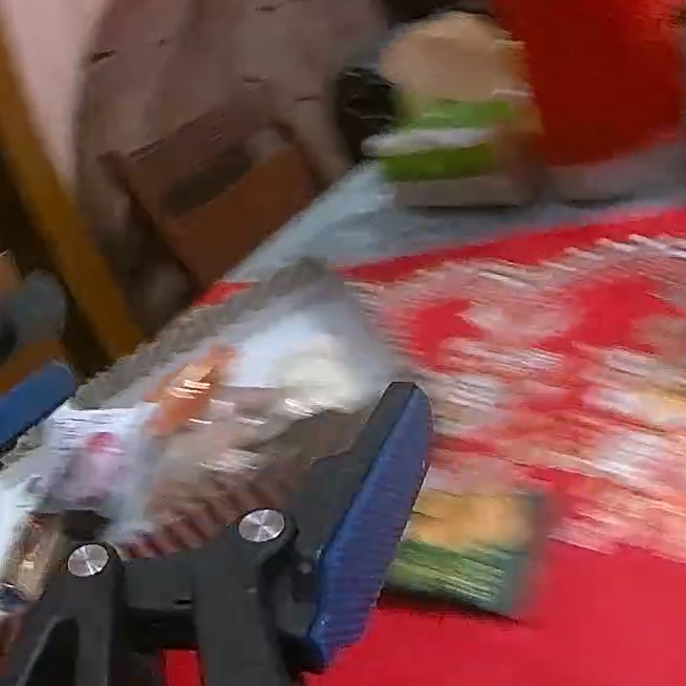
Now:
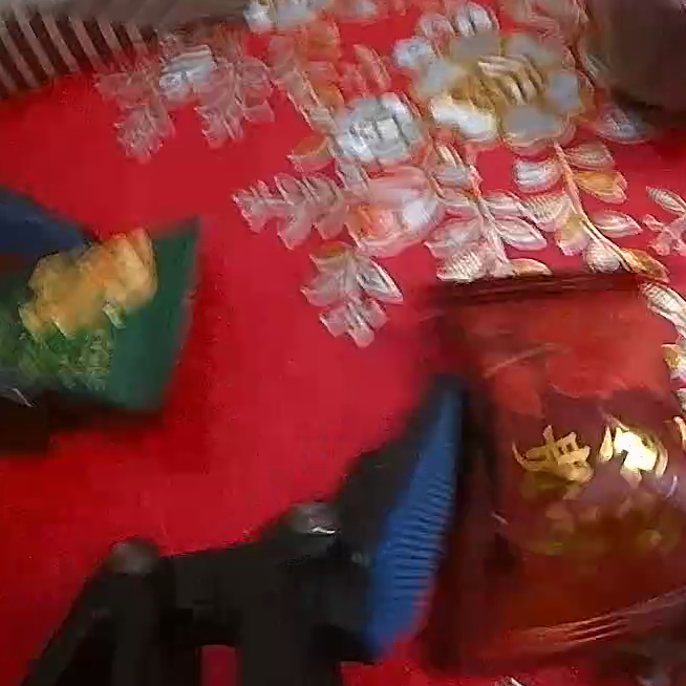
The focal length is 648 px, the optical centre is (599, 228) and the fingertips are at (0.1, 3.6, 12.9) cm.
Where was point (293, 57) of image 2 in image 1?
[514, 440]
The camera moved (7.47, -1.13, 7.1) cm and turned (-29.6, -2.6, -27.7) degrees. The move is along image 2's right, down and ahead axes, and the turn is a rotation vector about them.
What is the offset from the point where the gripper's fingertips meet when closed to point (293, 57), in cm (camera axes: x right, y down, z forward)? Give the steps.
In image 1: (514, 440)
Lens distortion: too large to triangulate
Depth ≈ 19.4 cm
Right of the camera ≈ -10.3 cm
Down from the camera ≈ -5.7 cm
From the fingertips = (right, down, depth) - fingertips = (-10.3, -5.7, 19.4) - (0.1, 3.6, 12.9) = (-10.4, -9.3, 6.5) cm
Is that point where the fingertips would close? no
